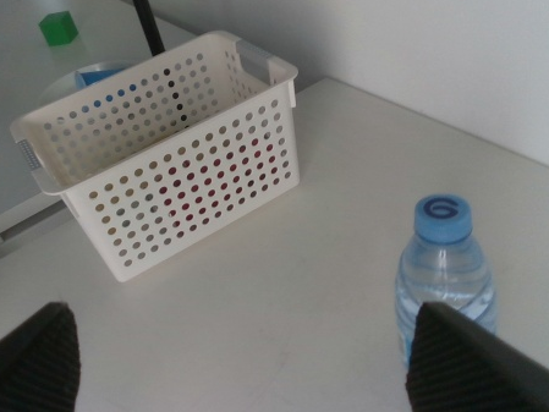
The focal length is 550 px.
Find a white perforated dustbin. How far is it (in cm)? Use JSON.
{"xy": [171, 155], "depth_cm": 51.6}
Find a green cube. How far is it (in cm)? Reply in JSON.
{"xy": [56, 27], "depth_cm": 108.4}
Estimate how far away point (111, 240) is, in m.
0.53
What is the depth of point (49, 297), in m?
0.60
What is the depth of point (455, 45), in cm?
58.4
